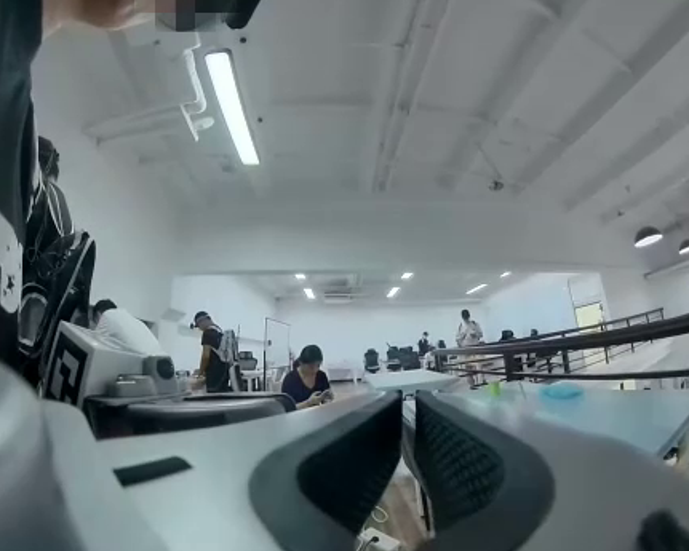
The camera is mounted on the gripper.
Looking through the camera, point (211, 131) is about 2.74 metres away.
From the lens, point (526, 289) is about 4.89 metres away.
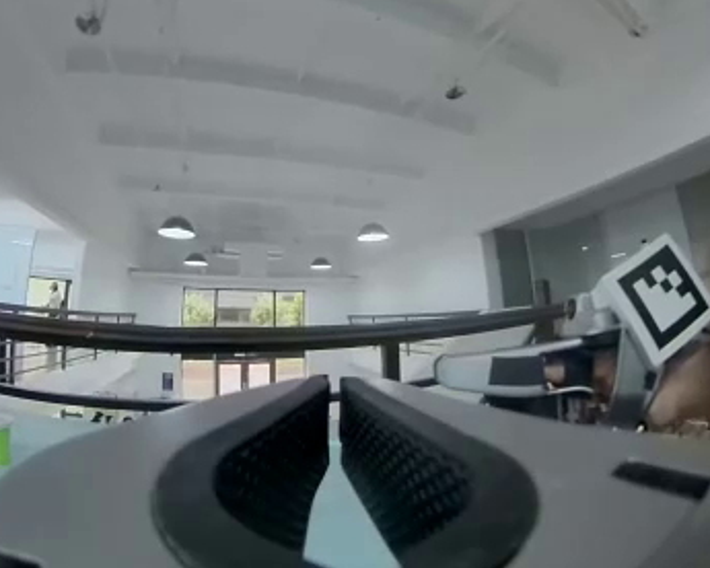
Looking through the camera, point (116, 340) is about 0.79 metres away.
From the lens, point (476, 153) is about 4.72 metres away.
